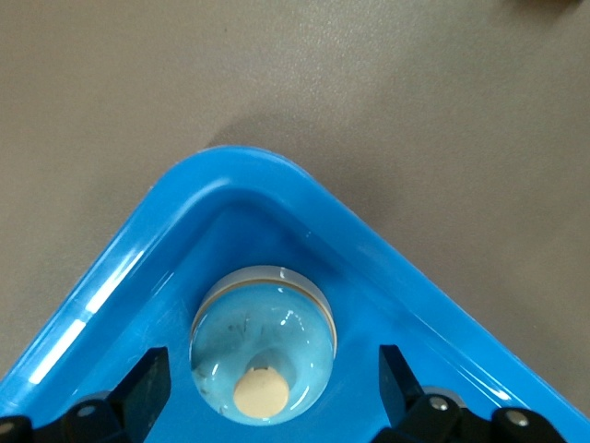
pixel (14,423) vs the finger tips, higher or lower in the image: lower
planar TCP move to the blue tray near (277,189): right: 4 mm, up: 75 mm
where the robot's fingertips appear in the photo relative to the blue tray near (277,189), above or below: below
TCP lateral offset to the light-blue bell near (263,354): left: 2 mm
